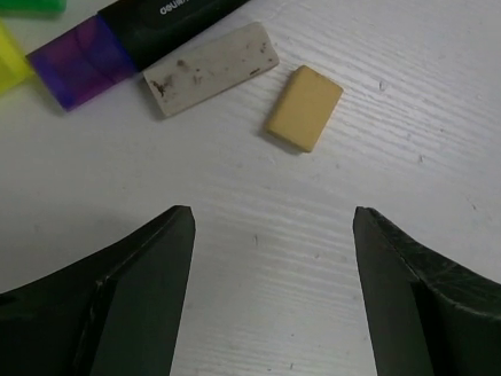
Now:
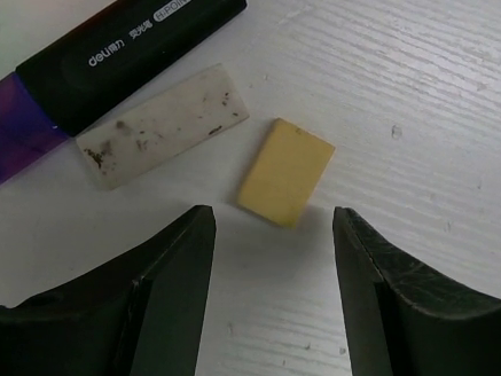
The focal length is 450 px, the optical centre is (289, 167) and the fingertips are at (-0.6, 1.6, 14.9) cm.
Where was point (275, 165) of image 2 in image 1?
[300, 100]
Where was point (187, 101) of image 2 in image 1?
[234, 47]
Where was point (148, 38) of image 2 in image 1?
out of view
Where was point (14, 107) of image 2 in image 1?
[96, 42]
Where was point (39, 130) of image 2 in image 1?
[116, 61]
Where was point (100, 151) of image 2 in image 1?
[163, 83]
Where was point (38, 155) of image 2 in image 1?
[110, 84]
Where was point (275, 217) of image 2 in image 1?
[299, 141]
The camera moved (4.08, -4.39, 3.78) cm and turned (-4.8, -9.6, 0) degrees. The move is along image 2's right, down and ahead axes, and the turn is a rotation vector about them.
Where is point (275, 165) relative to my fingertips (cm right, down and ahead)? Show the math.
Match in image 1: (300, 100)
Lens distortion: small
With the camera's turn undone = (300, 100) rotated by (4.8, 9.6, 0) degrees = (377, 59)
Disparity in y = 59 - 165 = -106 px
Pixels from centre = 59 - 167 = -108 px
Depth = (focal length * move down - pixels from centre * move ahead) / disparity = (450 * (-4.39) - (-108) * 3.78) / (-106) = (-1975.5 - (-408.24)) / (-106) = -1567.26 / (-106) = 14.8 cm
Right of the camera = (x - centre x) * depth / focal length = (275 - 289) * 14.8 / 450 = -0.5 cm
Down from the camera = (y - centre y) * depth / focal length = (165 - 167) * 14.8 / 450 = -0.1 cm
Offset = (right, down, depth) - fingertips = (-0.5, -0.1, 14.8) - (-0.6, 1.6, 14.9) = (0.1, -1.7, -0.1) cm
If I closed now, would that point be between the fingertips? maybe
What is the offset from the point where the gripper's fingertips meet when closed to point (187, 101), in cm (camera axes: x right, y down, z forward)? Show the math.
Match in image 1: (234, 47)
Lens distortion: small
With the camera's turn undone = (234, 47) rotated by (4.8, 9.6, 0) degrees = (309, 6)
Disparity in x = 309 - 187 = 122 px
Pixels from centre = 309 - 289 = 20 px
Depth = (focal length * move right - pixels from centre * move ahead) / disparity = (450 * 4.08 - 20 * 3.78) / 122 = (1836 - 75.6) / 122 = 1760.4 / 122 = 14.4 cm
Right of the camera = (x - centre x) * depth / focal length = (187 - 289) * 14.4 / 450 = -3.3 cm
Down from the camera = (y - centre y) * depth / focal length = (101 - 167) * 14.4 / 450 = -2.1 cm
Offset = (right, down, depth) - fingertips = (-3.3, -2.1, 14.4) - (-0.6, 1.6, 14.9) = (-2.7, -3.7, -0.5) cm
If I closed now, would that point be between the fingertips? no
